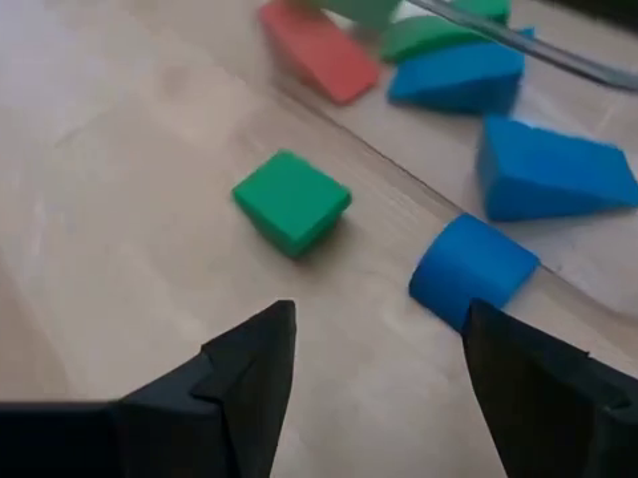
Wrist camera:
From the camera's view, the hand is located, with respect to the rounded blue block at (x=472, y=267), on the left.
The horizontal direction the rounded blue block at (x=472, y=267) must move in the image to reach the small green block at (x=293, y=199) is left.
